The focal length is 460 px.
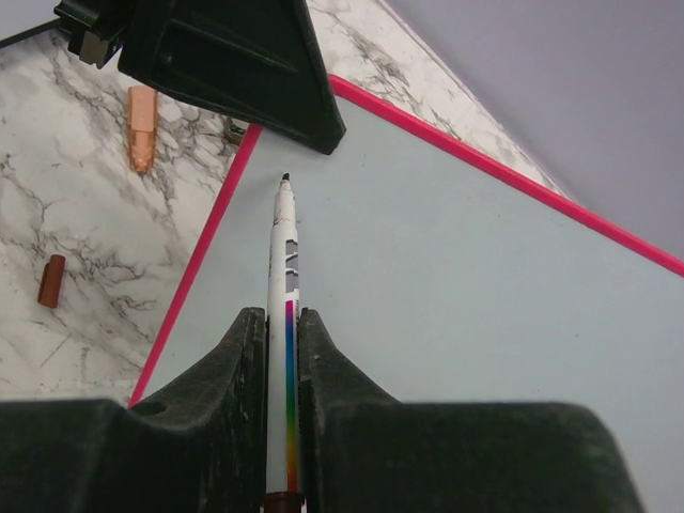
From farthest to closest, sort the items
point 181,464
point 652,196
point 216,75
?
1. point 652,196
2. point 216,75
3. point 181,464

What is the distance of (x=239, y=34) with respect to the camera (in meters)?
0.158

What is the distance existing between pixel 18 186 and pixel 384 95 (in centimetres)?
40.6

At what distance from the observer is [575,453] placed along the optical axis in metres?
0.033

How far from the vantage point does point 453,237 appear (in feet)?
0.748

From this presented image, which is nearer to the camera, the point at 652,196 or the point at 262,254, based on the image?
the point at 262,254

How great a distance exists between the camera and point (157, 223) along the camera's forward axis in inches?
15.60

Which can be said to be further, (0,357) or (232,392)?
(0,357)

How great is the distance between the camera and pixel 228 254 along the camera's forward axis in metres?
0.221

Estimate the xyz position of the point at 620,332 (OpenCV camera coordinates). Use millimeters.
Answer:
(154, 43, 270)

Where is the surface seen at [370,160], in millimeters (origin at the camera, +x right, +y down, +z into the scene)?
(12, -41, 203)

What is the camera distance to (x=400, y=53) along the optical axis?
610 mm

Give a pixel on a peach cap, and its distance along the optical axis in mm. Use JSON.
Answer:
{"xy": [142, 129], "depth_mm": 403}

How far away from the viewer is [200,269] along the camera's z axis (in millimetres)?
225

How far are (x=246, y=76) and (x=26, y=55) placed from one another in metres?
0.351

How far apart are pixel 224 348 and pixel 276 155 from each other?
115 millimetres

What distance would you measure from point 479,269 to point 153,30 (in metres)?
0.179

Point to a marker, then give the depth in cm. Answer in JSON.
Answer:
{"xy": [285, 252], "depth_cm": 15.8}

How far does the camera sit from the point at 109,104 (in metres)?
0.410
